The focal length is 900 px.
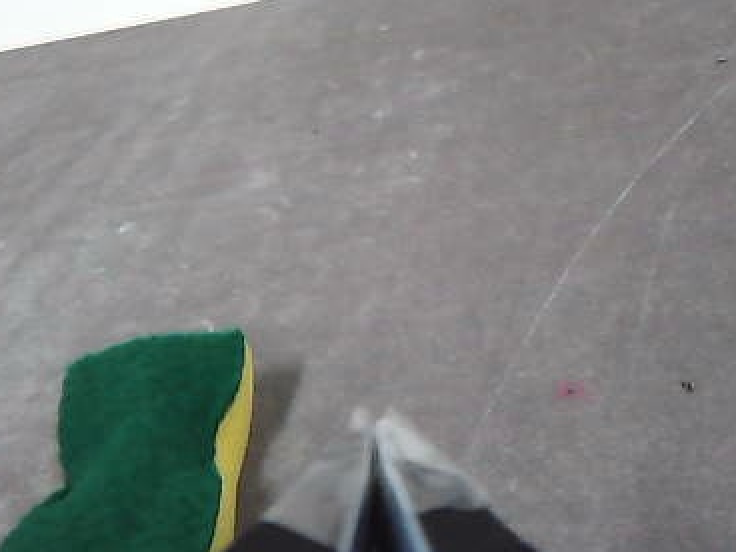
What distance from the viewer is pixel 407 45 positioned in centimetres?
61.1

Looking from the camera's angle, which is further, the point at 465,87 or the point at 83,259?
the point at 465,87

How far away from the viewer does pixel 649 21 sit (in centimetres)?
54.5

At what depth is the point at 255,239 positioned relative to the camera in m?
0.44

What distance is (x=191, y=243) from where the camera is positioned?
17.85 inches

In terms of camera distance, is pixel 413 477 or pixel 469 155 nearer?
pixel 413 477

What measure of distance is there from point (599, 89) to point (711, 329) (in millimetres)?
210

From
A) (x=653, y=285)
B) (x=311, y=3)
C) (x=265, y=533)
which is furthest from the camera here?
(x=311, y=3)

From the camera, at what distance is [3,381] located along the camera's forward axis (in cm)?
39.2

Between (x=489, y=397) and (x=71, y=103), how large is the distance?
480 mm

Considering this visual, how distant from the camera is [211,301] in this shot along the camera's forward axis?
1.327 feet

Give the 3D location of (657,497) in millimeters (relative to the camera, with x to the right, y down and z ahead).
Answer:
(84, 64, 261)

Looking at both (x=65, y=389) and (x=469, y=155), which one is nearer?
(x=65, y=389)

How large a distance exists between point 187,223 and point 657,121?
0.799 feet

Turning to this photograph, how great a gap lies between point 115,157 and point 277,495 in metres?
0.33

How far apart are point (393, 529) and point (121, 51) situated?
716 mm

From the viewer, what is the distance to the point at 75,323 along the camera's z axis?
41.7 centimetres

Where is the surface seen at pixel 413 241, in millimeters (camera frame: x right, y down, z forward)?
(20, -16, 406)

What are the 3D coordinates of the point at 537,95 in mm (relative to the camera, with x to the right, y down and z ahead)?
(94, -101, 499)

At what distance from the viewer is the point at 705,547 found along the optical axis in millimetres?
245

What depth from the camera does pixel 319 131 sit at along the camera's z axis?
0.53 metres

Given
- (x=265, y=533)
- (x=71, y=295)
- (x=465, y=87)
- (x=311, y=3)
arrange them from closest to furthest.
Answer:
(x=265, y=533)
(x=71, y=295)
(x=465, y=87)
(x=311, y=3)

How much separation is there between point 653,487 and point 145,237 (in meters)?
0.30
